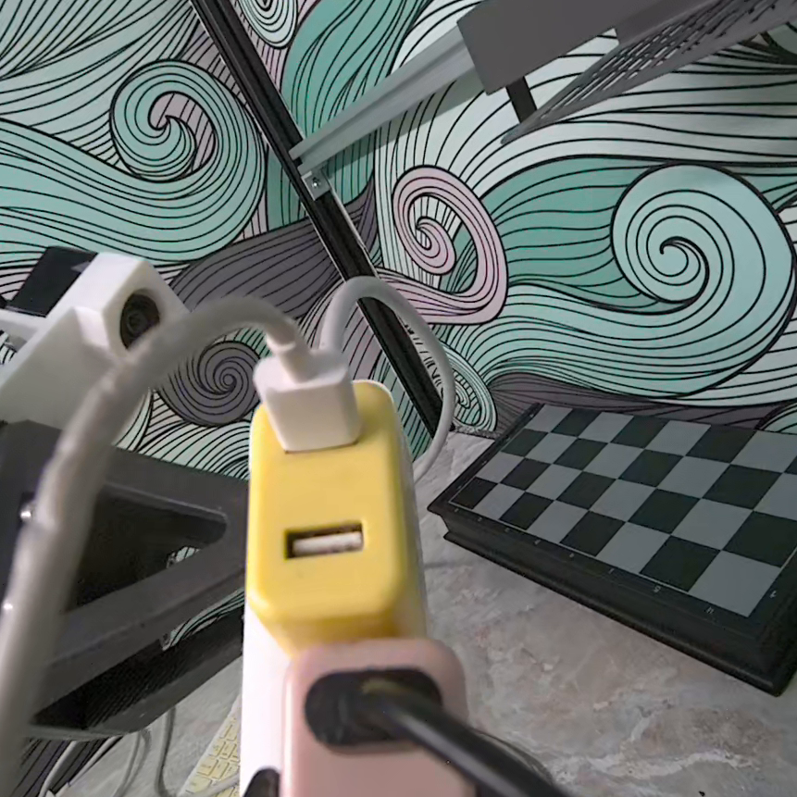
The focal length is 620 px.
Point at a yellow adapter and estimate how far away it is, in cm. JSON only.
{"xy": [333, 575], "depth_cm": 9.4}
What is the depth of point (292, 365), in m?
0.099
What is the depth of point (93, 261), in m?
0.217
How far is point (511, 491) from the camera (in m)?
0.611
